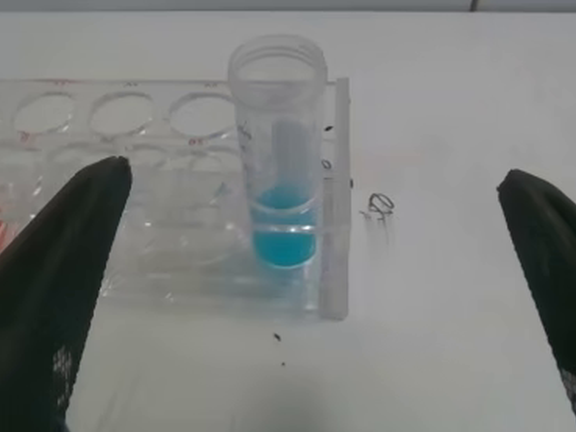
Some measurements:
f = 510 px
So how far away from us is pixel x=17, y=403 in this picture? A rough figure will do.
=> 3 inches
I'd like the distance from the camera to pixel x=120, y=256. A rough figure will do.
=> 10 inches
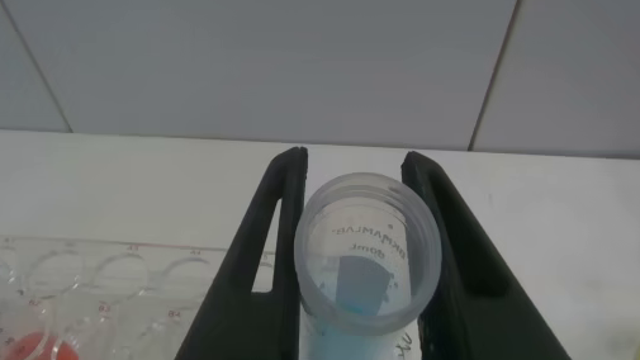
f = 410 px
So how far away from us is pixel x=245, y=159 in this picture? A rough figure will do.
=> 15 inches
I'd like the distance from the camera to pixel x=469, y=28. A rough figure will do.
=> 12 inches
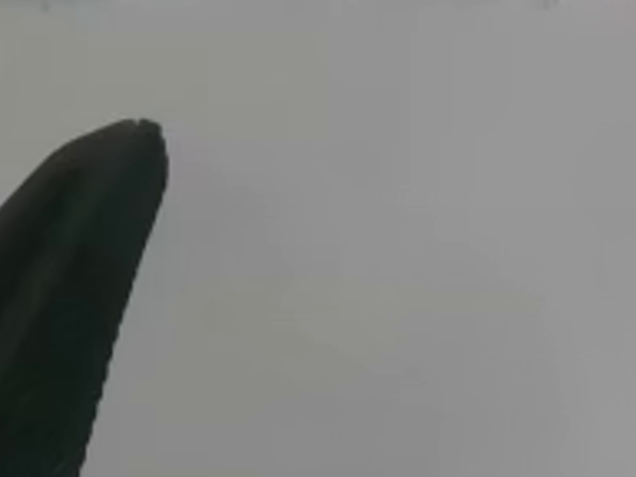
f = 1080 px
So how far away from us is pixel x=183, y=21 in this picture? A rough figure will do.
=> 19 inches
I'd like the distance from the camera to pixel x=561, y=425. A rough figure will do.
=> 12 inches
